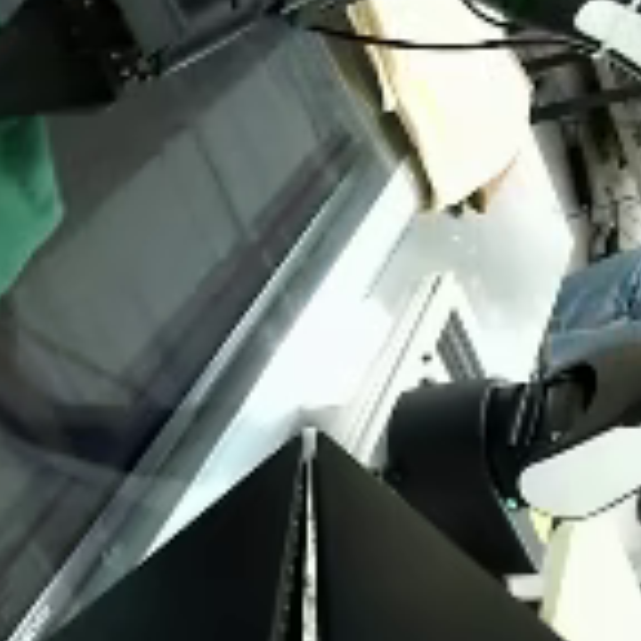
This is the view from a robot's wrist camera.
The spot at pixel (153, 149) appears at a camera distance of 619 mm.
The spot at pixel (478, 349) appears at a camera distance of 905 mm.
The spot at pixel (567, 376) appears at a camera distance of 706 mm.
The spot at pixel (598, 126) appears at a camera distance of 3616 mm.
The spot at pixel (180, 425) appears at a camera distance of 605 mm.
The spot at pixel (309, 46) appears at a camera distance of 786 mm.
